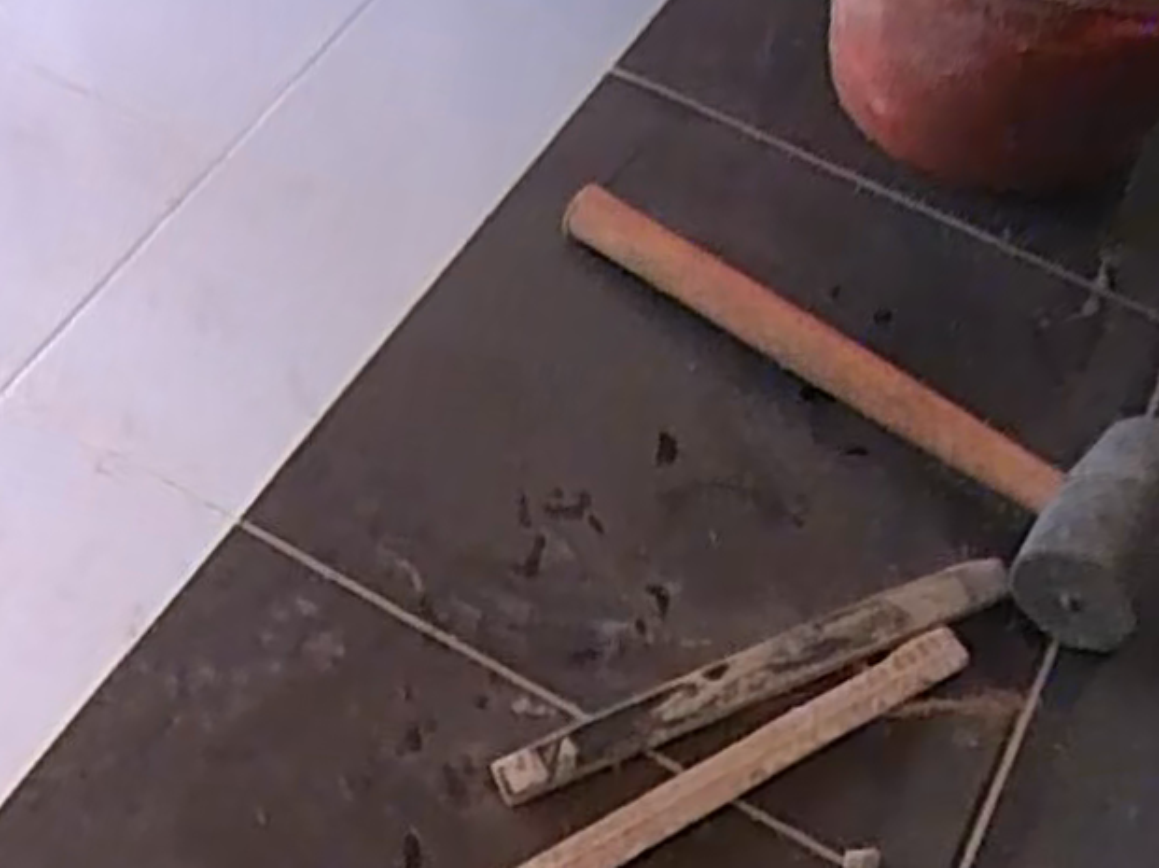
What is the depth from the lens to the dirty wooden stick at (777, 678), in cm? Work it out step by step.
Edge pixels: (495, 787), (1007, 568)
Actual size parallel to the image plane ≈ 20.4 cm
Apparent size = √((1007 − 495)² + (787 − 568)²) = 557 px
Focal length ≈ 1380 px
Depth = focal length × actual size / apparent size = 1380 × 20.4 / 557 = 50.5 cm
